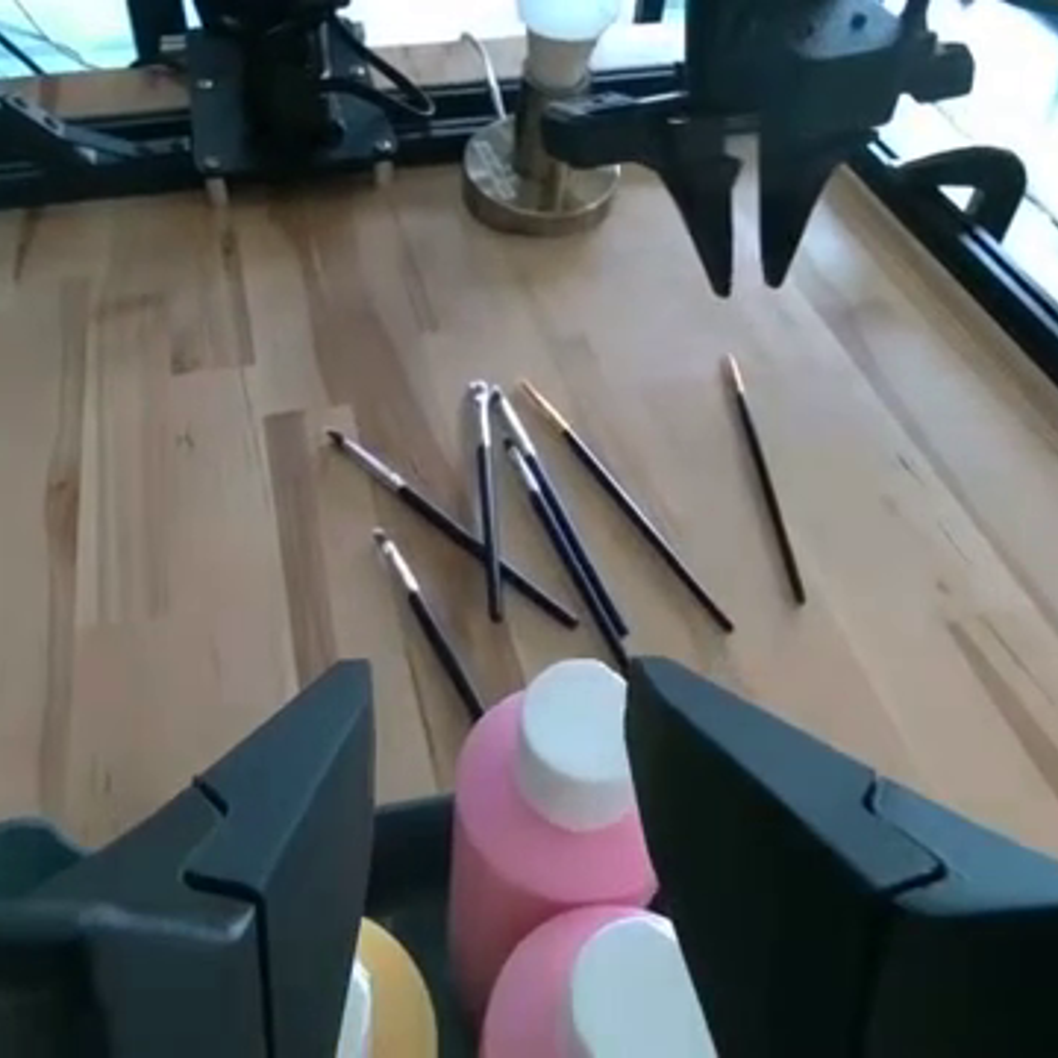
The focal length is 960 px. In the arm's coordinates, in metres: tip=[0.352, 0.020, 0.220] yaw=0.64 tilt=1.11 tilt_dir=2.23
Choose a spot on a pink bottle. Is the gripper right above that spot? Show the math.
Pink bottle: at (553, 792)
Spot straight below the gripper: (504, 965)
Error right in the picture ≈ 0.010 m
Error up in the picture ≈ 0.024 m
Picture right, in the arm's axes = (cos(yaw), sin(yaw)) = (cos(0.64), sin(0.64)) = (0.802, 0.597)
Picture up, in the arm's axes = (-sin(yaw), cos(yaw)) = (-0.597, 0.802)
Move = error right × picture right + error up × picture up = 0.010 × (0.802, 0.597) + 0.024 × (-0.597, 0.802) = (-0.006, 0.025) m
New position = tip + move = (0.352, 0.020) + (-0.006, 0.025) = (0.346, 0.045) m
Length of the move = √((-0.006)² + 0.025²) = 0.026 m
Lined up (within 0.02 m)? 0.026 ≥ 0.02, so no
